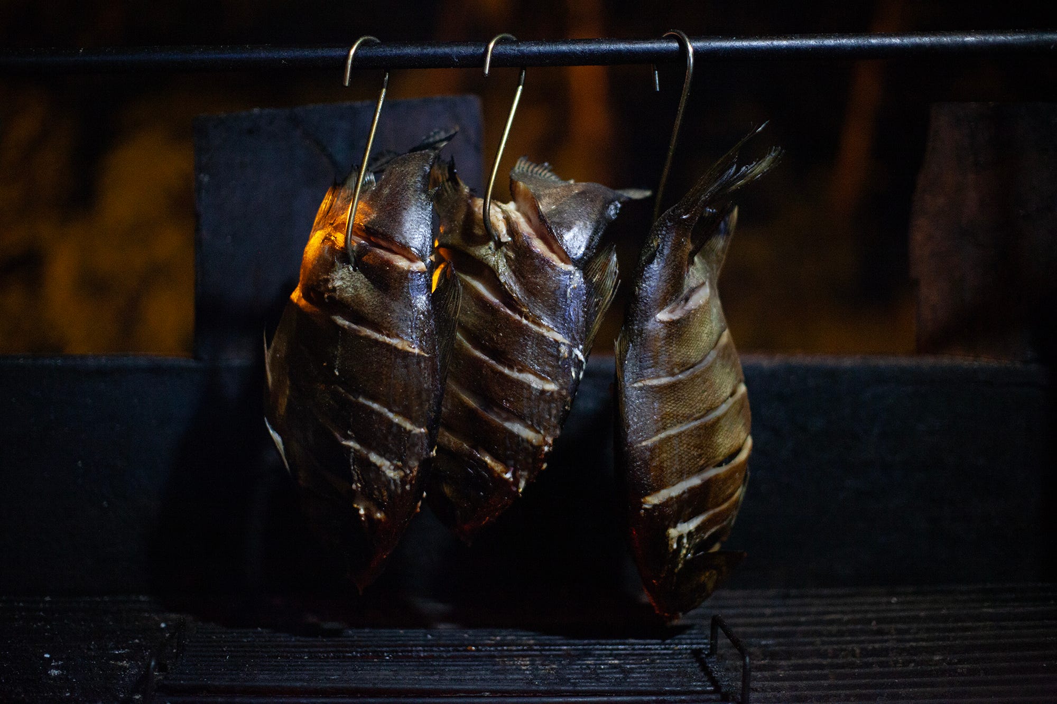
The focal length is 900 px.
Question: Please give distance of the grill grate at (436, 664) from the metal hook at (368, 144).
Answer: 340 millimeters

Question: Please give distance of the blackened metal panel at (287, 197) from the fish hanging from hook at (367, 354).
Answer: 243 millimeters

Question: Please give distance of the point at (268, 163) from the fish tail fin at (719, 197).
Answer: 361 millimeters

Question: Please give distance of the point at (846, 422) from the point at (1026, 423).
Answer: 147 millimeters

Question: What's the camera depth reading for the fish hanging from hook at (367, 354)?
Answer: 526 millimeters

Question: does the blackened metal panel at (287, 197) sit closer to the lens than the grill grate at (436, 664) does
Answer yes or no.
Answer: no

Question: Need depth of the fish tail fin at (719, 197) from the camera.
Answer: 556 millimeters

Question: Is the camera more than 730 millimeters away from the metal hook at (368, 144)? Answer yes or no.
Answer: no

